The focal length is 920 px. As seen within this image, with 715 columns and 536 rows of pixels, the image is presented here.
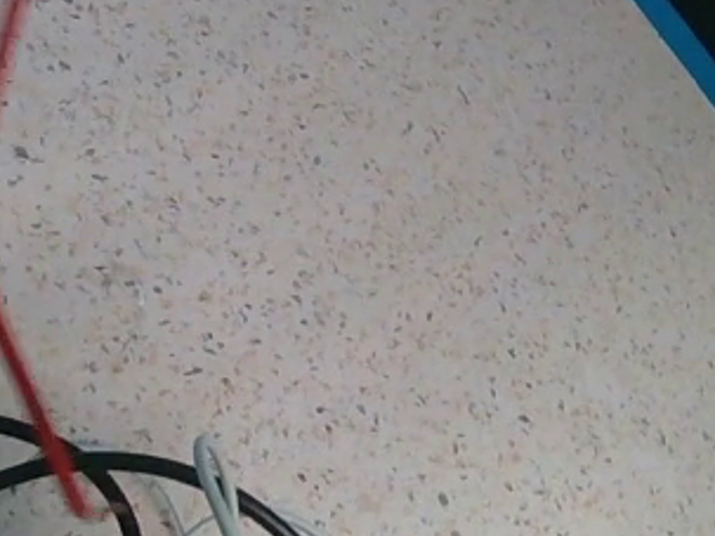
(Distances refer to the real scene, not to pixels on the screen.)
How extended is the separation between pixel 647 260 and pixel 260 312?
0.674ft

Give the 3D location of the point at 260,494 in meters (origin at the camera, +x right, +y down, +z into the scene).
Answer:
(-0.023, 0.054, 0.216)

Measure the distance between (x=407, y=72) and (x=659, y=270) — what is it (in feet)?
0.45

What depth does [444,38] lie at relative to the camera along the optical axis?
0.38 meters

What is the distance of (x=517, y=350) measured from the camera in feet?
1.01

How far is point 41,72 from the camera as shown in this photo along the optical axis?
0.24m

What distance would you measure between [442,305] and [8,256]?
0.14 meters

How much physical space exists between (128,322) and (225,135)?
0.249 ft

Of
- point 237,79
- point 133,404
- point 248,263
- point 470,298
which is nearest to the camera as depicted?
point 133,404

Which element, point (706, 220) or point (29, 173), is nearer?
point (29, 173)

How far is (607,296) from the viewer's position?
1.180 ft

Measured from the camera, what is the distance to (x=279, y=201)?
0.885 ft

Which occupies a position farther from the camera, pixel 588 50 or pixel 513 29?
pixel 588 50

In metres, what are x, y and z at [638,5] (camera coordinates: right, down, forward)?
(0.149, -0.141, 0.535)

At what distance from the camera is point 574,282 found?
349 mm

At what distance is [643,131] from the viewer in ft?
1.47

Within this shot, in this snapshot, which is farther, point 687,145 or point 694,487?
point 687,145

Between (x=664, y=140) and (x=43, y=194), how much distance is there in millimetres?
327

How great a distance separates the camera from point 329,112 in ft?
1.00

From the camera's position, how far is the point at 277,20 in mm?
312

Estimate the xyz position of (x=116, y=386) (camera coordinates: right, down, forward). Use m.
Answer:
(-0.055, 0.027, 0.205)

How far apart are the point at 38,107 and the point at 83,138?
0.045 ft

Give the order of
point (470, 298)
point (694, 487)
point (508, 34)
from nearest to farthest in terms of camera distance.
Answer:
point (470, 298) → point (694, 487) → point (508, 34)
